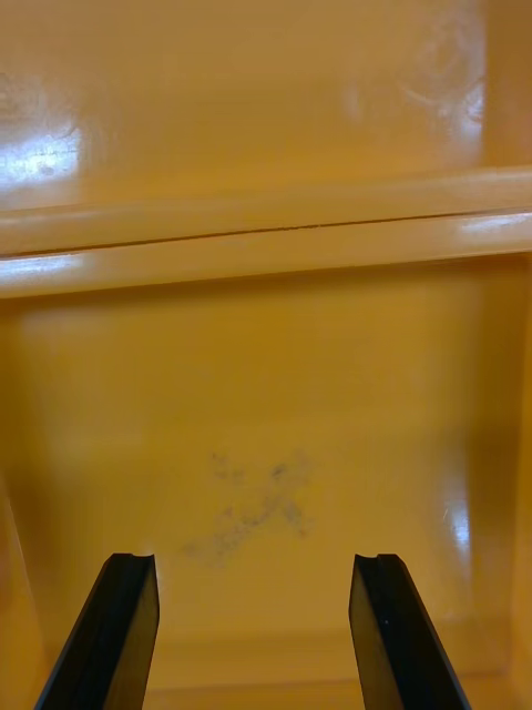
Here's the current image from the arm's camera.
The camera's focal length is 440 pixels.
Which of pixel (206, 120) and pixel (469, 531) is at the front, depth-wise?
pixel (206, 120)
Is the yellow bin at (267, 444) less than 100 mm from the camera?
no
Estimate how far from the lens pixel (508, 587) is. Report lengths in millimeters.
approximately 266 mm
